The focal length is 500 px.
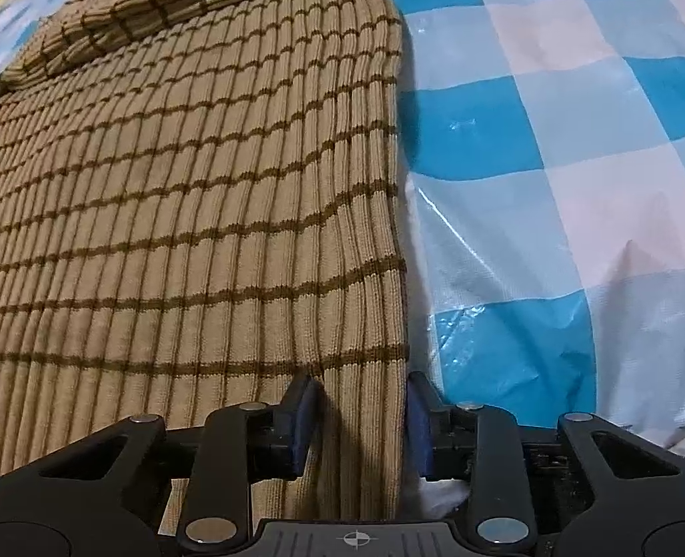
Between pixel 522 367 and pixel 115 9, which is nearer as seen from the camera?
pixel 522 367

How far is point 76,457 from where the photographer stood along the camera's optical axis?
6.8cm

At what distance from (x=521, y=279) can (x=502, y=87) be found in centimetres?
9.6

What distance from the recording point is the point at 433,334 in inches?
6.26

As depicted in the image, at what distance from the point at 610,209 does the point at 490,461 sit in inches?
4.94

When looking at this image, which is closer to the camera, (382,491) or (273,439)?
(273,439)

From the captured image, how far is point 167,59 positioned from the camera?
27.3 cm

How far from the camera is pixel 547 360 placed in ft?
0.49

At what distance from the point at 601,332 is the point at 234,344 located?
0.12 meters

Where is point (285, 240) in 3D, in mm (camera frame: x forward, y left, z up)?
(187, 21, 14)

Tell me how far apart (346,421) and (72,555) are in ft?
0.30

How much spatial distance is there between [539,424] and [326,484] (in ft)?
0.23

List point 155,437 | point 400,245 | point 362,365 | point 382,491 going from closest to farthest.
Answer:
point 155,437 < point 382,491 < point 362,365 < point 400,245

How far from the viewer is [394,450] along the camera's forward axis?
12.4cm

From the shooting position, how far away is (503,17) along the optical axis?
220 mm

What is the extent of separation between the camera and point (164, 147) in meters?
0.23

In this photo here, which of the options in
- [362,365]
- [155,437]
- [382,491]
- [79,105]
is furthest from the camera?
[79,105]

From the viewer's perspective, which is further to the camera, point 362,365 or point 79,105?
point 79,105

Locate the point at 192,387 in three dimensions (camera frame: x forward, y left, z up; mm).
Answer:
(170, 54, -39)

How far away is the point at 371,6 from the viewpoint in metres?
0.23

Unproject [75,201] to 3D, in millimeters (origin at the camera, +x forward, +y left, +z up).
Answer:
(235, 142, 40)

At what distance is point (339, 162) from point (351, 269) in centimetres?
4.3

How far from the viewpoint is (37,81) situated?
331 mm
